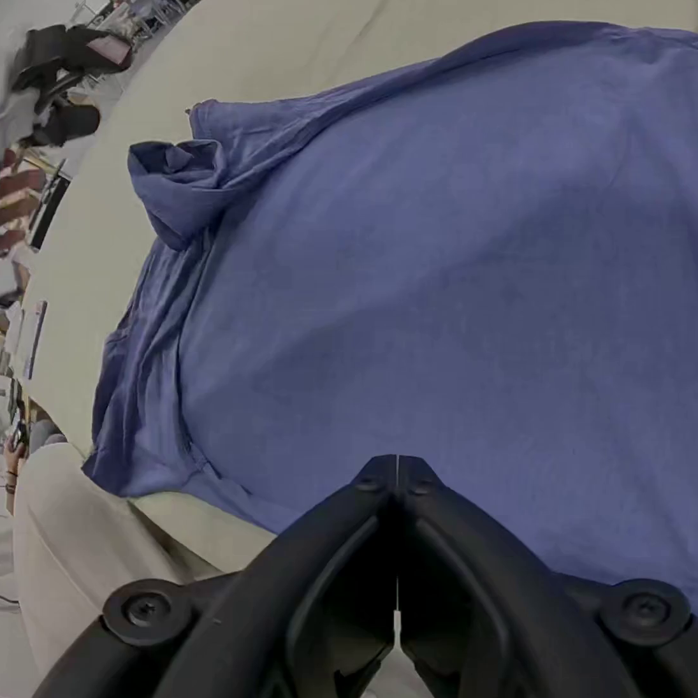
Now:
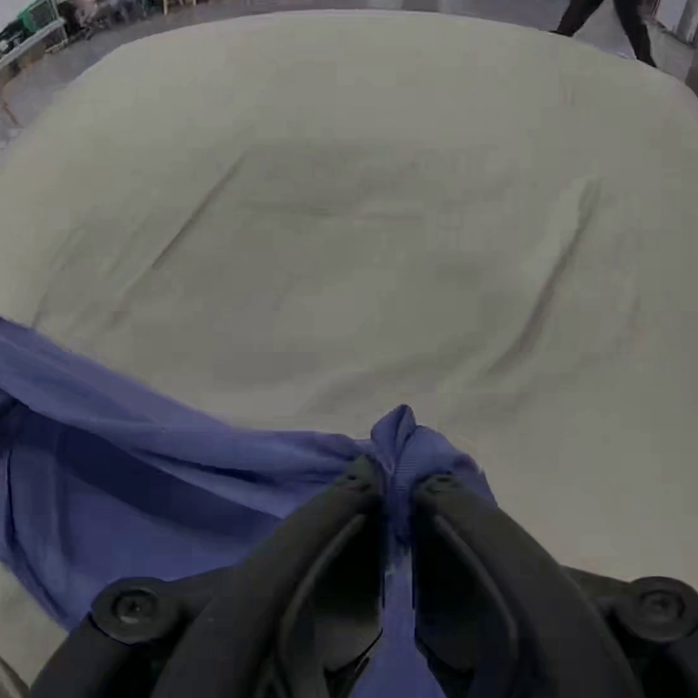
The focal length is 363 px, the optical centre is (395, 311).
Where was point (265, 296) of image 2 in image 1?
[481, 20]
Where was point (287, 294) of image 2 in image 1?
[501, 15]
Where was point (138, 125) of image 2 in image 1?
[266, 11]
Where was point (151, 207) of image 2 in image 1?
[325, 25]
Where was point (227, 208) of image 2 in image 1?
out of view
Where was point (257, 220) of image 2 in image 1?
out of view
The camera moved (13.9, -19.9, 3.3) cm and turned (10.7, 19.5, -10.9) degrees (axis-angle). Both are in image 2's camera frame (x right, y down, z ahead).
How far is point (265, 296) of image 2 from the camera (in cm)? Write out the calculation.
Same point in image 1: (481, 20)
Lens distortion: too large to triangulate
Depth by eye ≈ 30.4 cm
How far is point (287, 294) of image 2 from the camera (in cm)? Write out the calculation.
Same point in image 1: (501, 15)
Lens distortion: too large to triangulate
Depth by eye ≈ 30.5 cm
